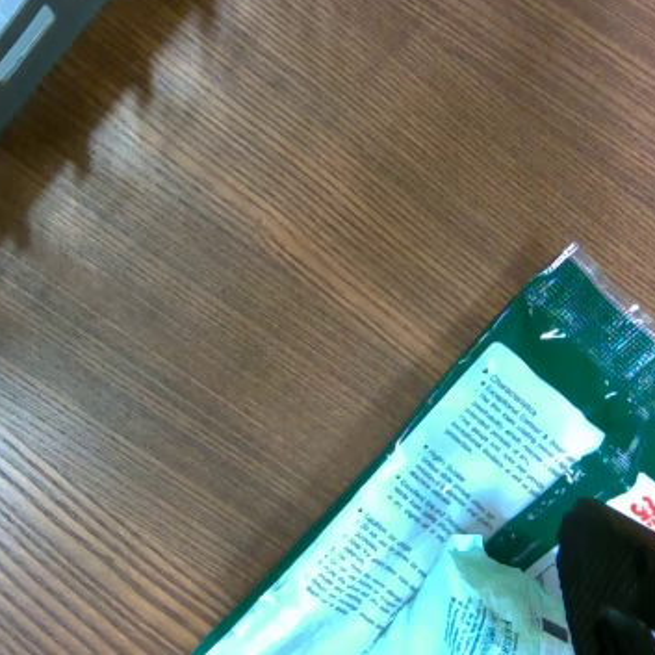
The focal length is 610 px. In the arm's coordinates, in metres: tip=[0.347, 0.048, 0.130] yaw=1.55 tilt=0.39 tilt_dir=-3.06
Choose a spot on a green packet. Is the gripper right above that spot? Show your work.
Green packet: at (570, 414)
Going straight down, the gripper lands at: (265, 385)
Gap right in the image ≈ 0.113 m
Gap up in the image ≈ -0.007 m
Image right, in the arm's axes = (cos(yaw), sin(yaw)) = (cos(1.55), sin(1.55)) = (0.021, 1.000)
Image up, in the arm's axes = (-sin(yaw), cos(yaw)) = (-1.000, 0.021)
Move = gap right × image right + gap up × image up = 0.113 × (0.021, 1.000) + (-0.007) × (-1.000, 0.021) = (0.009, 0.113) m
New position = tip + move = (0.347, 0.048) + (0.009, 0.113) = (0.356, 0.161) m
Distance to move = √(0.009² + 0.113²) = 0.113 m
Lined up (within 0.02 m)? 0.113 ≥ 0.02, so no
